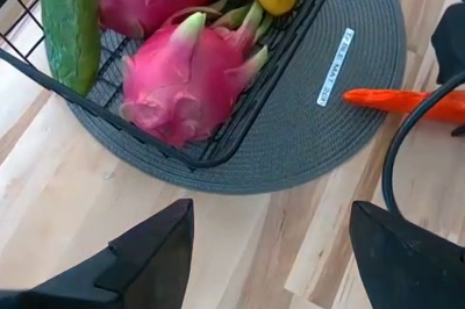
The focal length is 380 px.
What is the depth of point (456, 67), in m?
0.260
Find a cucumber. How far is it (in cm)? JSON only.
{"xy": [71, 37], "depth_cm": 28.2}
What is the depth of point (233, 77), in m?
0.296
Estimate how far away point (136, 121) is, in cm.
27.8
